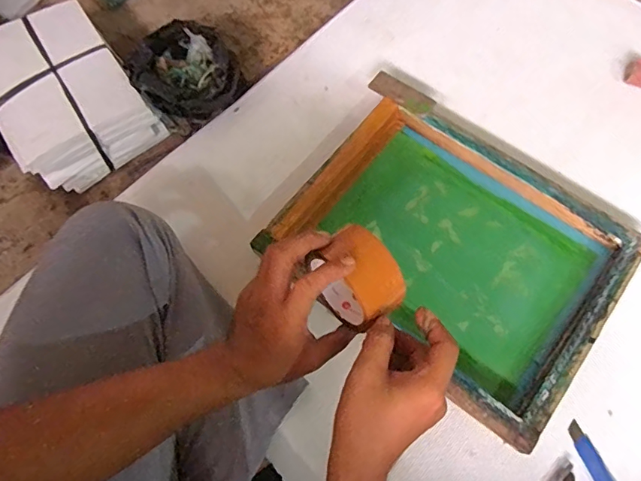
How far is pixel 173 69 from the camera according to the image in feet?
2.477

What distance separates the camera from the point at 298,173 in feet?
2.492

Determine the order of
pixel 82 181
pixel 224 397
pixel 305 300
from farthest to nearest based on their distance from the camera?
1. pixel 82 181
2. pixel 224 397
3. pixel 305 300

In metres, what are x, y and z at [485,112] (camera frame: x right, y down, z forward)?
(0.294, -0.228, 0.826)

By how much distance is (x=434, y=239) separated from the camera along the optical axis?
2.334ft

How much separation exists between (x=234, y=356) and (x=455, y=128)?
50.2 cm

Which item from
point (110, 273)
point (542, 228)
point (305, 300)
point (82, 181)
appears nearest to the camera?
point (305, 300)

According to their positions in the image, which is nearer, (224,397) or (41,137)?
(224,397)

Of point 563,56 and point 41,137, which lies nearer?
point 41,137

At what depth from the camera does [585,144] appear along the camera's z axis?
794mm

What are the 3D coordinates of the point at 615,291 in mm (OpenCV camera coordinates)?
(409, 71, 640)

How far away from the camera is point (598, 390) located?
63.3cm

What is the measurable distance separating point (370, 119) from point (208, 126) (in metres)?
0.271

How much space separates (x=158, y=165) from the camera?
77.3 cm

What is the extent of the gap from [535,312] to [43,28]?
34.07 inches

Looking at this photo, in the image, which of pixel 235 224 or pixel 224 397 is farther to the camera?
pixel 235 224

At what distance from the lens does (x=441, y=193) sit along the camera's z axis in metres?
0.733

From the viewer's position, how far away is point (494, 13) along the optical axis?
2.758ft

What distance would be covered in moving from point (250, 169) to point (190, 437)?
40.1 centimetres

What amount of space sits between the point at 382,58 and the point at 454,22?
15.2 centimetres

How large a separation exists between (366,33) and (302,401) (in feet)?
2.035

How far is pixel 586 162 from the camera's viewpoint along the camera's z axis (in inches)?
30.87

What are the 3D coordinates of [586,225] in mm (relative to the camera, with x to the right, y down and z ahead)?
(393, -23, 682)
